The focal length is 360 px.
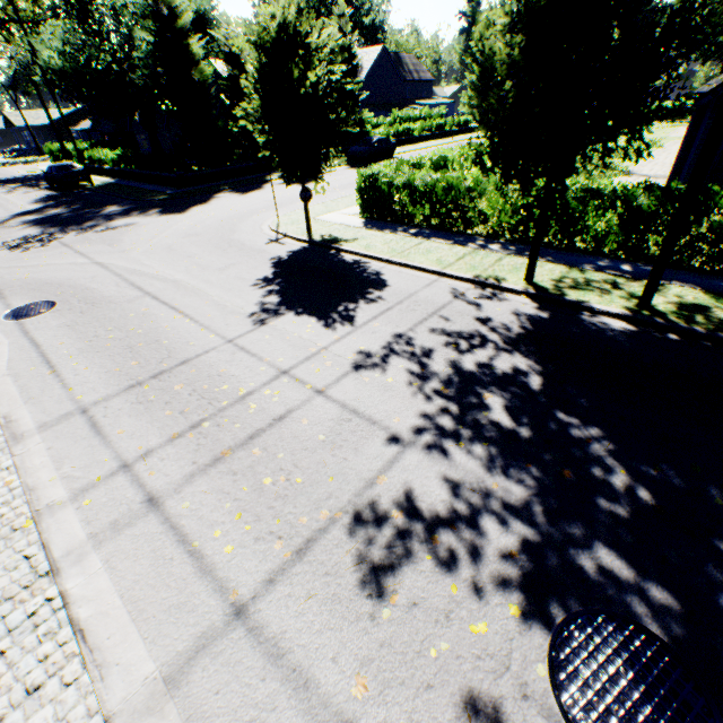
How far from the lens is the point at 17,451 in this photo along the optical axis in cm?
523

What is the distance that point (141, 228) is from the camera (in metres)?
15.8

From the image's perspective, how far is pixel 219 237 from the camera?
1388 centimetres

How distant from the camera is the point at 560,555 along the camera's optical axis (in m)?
3.63

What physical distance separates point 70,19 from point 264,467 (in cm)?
3171

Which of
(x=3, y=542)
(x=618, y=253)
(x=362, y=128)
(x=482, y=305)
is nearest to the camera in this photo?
(x=3, y=542)

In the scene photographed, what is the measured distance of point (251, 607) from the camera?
3.42 metres

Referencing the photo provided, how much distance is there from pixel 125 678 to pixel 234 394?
3.67 m

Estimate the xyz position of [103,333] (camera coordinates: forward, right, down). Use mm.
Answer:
(8070, -5763, -618)

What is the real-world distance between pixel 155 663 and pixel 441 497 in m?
3.10

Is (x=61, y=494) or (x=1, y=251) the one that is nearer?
(x=61, y=494)

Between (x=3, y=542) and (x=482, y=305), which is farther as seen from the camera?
(x=482, y=305)

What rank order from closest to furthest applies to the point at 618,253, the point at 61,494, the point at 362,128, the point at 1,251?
the point at 61,494 < the point at 618,253 < the point at 1,251 < the point at 362,128

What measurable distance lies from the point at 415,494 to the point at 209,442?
2.98 metres

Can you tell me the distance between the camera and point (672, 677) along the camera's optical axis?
284 centimetres

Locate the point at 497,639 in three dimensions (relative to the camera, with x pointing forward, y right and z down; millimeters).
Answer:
(3098, 1166, 2386)

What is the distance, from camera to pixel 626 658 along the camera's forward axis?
2949 mm

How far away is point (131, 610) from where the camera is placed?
3.45 meters

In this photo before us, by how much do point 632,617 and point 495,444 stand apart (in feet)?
6.91

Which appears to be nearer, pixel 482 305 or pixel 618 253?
pixel 482 305

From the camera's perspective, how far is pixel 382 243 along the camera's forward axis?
11.9 metres

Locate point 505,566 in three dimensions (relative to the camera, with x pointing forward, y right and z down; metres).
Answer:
(3.58, 1.43, 2.03)

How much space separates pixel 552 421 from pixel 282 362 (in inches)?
180
